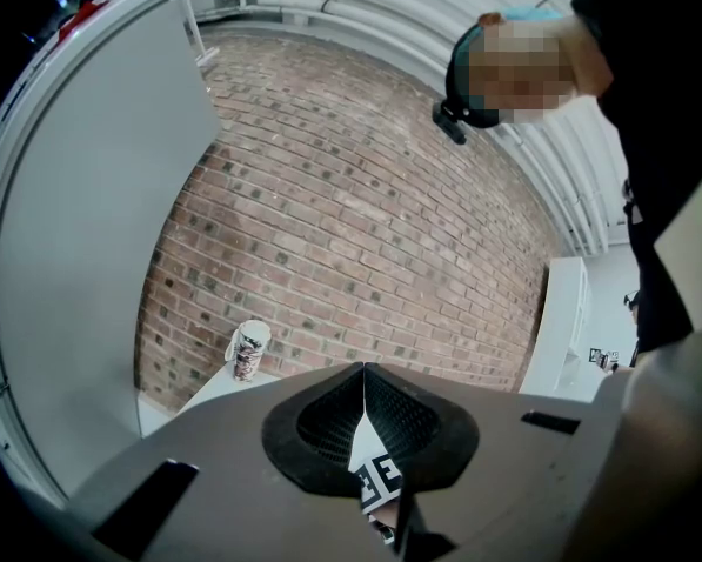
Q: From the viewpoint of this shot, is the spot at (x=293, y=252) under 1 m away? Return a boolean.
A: True
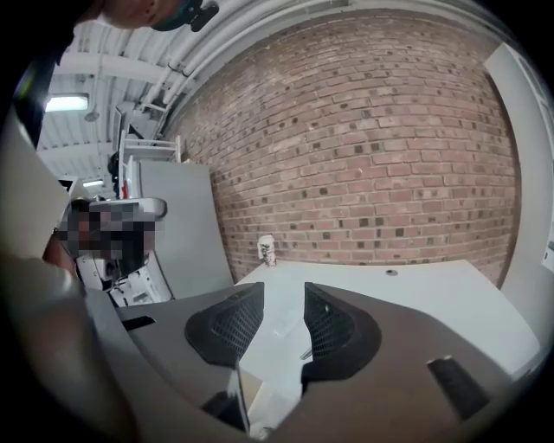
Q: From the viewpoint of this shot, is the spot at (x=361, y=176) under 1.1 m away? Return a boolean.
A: True
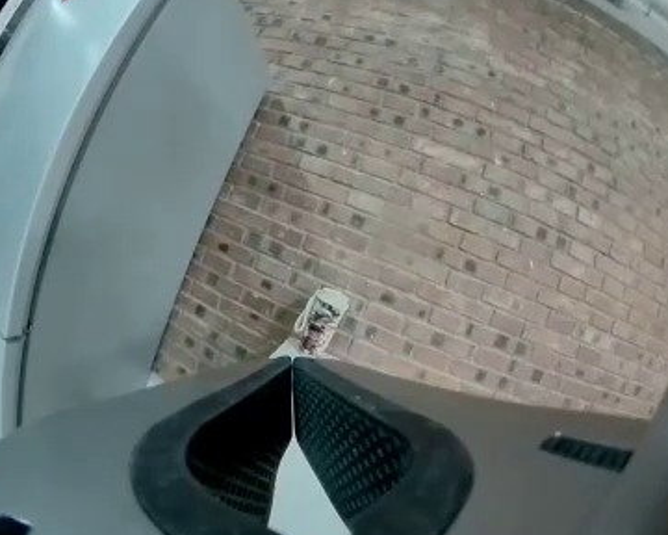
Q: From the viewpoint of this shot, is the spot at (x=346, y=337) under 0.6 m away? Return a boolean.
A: False
